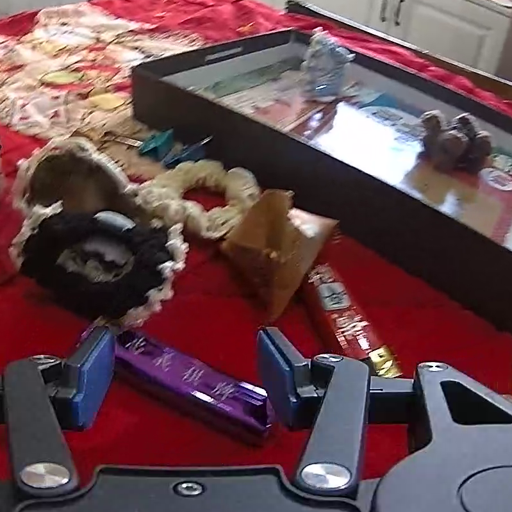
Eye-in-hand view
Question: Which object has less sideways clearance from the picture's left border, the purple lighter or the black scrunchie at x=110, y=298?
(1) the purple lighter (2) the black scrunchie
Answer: (2) the black scrunchie

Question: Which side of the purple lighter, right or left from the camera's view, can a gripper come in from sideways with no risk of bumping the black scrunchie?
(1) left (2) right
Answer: (2) right

